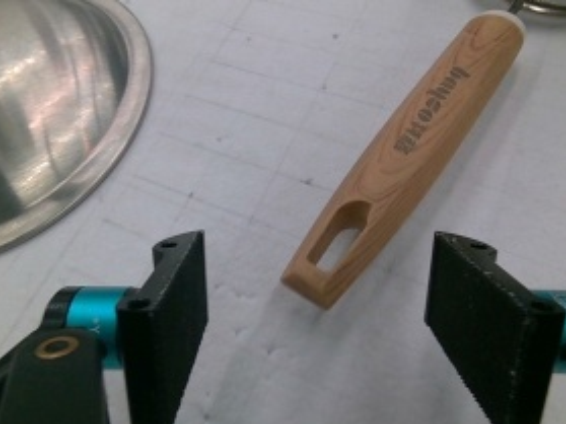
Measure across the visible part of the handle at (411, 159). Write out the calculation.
True size ≈ 2.1 cm
Opposite edges: (378, 134), (437, 178)
Apparent size = √((437 − 378)² + (178 − 134)²) = 74 px
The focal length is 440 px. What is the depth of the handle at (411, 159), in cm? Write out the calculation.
Distance from the camera = focal length × true size / apparent size = 440 × 2.1 / 74 = 12.5 cm
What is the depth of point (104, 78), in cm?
17.3
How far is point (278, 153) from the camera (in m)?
0.154
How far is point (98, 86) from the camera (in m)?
0.172
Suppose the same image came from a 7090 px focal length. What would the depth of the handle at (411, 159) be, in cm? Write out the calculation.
Distance from the camera = focal length × true size / apparent size = 7090 × 2.1 / 74 = 201.2 cm
